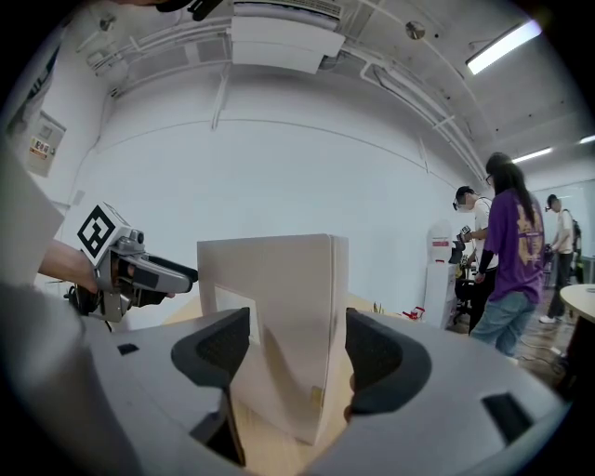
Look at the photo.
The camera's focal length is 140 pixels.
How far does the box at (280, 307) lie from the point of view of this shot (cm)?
The box at (280, 307) sits about 9.7cm away.
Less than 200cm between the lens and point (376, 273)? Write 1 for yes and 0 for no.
1
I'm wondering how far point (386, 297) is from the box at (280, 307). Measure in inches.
I'd say 55.5in.
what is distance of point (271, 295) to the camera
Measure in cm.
It's about 9.9cm away.
